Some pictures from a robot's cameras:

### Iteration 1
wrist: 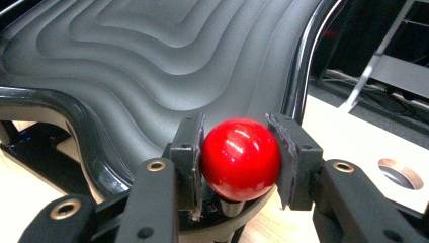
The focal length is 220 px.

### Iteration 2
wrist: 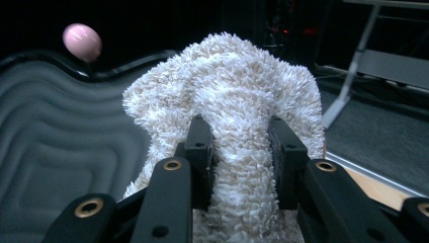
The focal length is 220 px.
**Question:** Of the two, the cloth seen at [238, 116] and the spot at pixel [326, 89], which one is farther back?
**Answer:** The spot at pixel [326, 89], I'd say.


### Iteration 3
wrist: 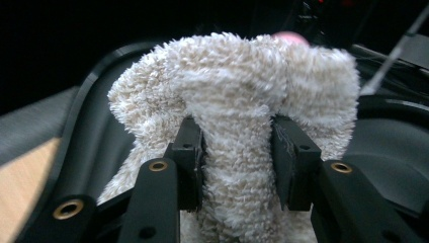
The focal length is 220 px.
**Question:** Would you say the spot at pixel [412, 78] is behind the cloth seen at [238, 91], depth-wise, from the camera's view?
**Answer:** yep

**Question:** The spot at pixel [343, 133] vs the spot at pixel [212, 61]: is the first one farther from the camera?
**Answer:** yep

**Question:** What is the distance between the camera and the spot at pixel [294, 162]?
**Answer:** Depth: 77 mm.


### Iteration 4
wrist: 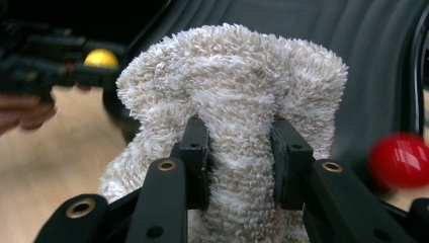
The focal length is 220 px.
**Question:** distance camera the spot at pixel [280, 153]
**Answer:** It's roughly 82 mm from the lens.

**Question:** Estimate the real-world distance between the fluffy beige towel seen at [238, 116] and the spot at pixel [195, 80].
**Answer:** I'd say 23 mm.

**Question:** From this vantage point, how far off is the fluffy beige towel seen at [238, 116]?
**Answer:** Looks like 89 mm.

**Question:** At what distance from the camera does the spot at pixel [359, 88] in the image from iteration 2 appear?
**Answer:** The camera is 1643 mm from the spot at pixel [359, 88] in the image from iteration 2.


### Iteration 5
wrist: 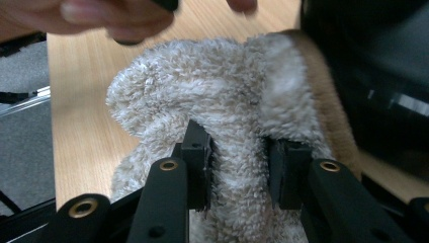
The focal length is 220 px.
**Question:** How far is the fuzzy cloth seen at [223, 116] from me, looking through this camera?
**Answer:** The depth is 88 mm.


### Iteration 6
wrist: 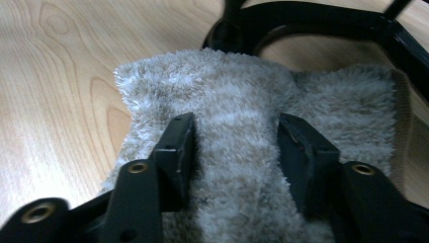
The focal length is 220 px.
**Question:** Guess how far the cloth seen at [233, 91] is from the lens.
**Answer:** Its depth is about 117 mm.

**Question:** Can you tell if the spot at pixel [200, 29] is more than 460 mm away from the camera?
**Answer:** nope

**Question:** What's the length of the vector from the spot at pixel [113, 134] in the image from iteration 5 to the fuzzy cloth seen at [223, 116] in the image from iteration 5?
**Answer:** They're about 133 mm apart.

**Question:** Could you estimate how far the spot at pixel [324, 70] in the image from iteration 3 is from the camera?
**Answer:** The spot at pixel [324, 70] in the image from iteration 3 sits about 111 mm away.

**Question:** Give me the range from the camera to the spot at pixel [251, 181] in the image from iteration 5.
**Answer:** The depth is 86 mm.

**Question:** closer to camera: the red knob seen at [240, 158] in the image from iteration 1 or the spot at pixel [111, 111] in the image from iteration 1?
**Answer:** Going with the red knob seen at [240, 158] in the image from iteration 1.

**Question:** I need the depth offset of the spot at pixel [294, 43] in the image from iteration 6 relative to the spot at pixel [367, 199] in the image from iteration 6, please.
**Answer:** That's about 158 mm.

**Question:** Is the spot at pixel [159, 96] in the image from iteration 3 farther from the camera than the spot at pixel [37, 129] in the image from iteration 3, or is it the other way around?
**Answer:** The spot at pixel [37, 129] in the image from iteration 3 is more distant.

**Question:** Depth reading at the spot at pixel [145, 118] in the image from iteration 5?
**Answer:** About 101 mm.

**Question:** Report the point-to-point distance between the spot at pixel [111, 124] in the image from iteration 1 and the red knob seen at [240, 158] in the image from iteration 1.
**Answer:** Around 98 mm.

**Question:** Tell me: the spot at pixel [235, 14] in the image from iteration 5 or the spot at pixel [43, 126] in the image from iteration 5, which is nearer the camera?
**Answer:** The spot at pixel [235, 14] in the image from iteration 5 is closer.

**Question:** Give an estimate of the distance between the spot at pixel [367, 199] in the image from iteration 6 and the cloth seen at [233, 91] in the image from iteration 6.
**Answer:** Roughly 77 mm.

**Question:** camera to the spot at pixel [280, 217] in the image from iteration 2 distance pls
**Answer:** 86 mm from the camera.

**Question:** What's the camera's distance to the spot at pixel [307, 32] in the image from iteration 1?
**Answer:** I'd say 147 mm.

